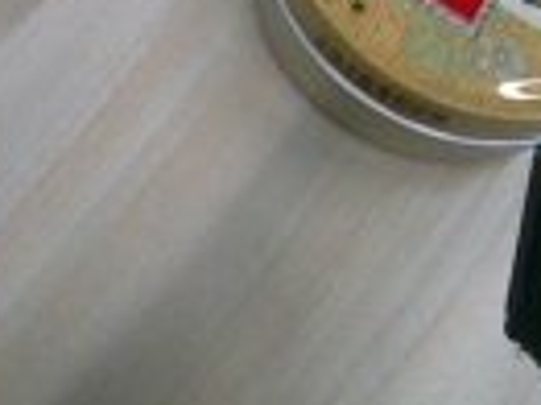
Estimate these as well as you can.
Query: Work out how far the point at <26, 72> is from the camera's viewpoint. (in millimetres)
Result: 153 millimetres.
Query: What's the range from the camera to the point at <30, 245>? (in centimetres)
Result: 15 centimetres.
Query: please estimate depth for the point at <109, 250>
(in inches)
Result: 6 inches.
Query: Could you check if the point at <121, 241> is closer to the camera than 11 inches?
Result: Yes.
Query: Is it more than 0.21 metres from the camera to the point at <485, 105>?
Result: No.
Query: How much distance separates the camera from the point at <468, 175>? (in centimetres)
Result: 17 centimetres.
